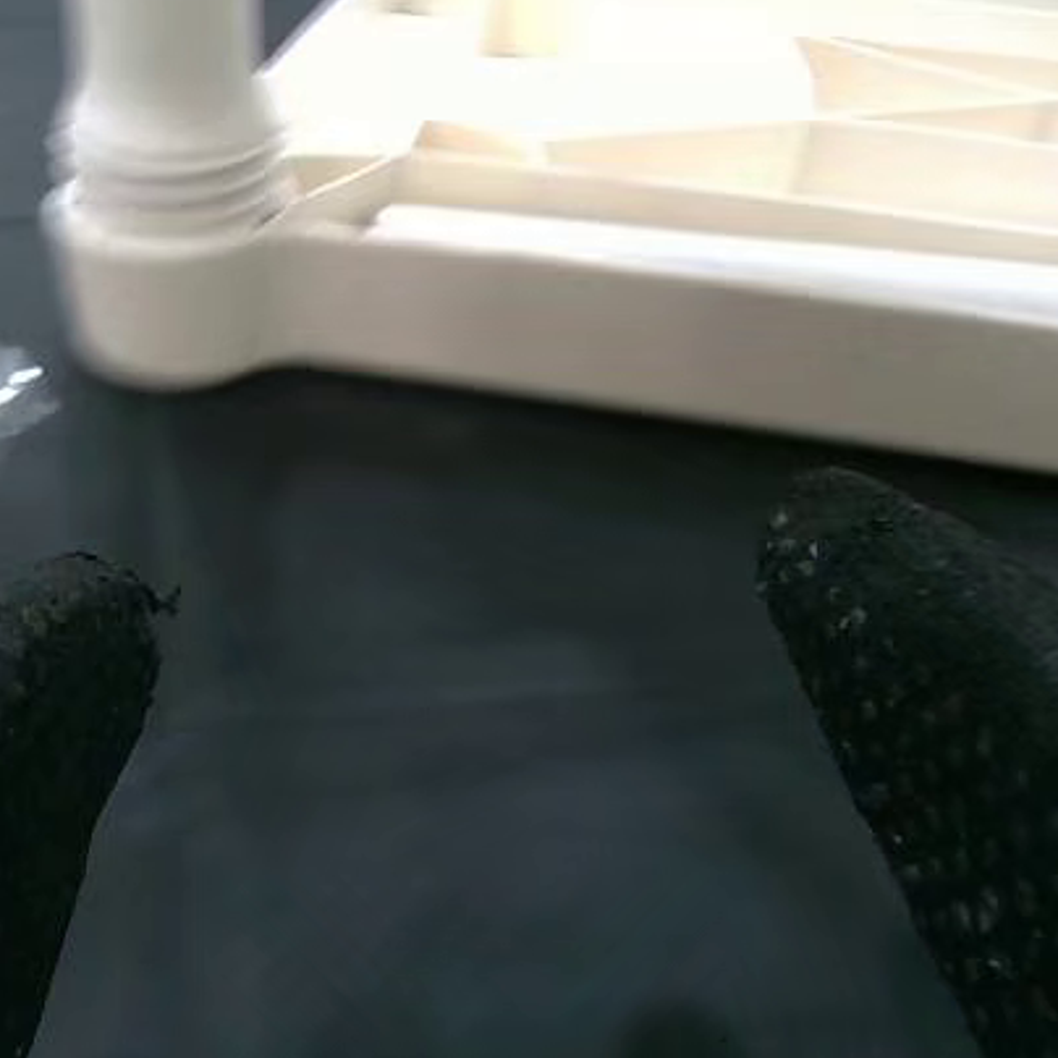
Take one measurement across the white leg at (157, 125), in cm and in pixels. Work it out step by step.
Real size ≈ 4.4 cm
Endpoints: (61, 125), (273, 125)
Apparent size = 273 - 61 = 212 px
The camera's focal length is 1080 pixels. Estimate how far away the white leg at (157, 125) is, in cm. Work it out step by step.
Depth = focal length × real size / apparent size = 1080 × 4.4 / 212 = 22.4 cm
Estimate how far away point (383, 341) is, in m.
0.248
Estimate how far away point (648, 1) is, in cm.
39.8
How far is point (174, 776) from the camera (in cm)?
17.5
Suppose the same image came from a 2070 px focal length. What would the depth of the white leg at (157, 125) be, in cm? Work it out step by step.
Depth = focal length × real size / apparent size = 2070 × 4.4 / 212 = 43.0 cm
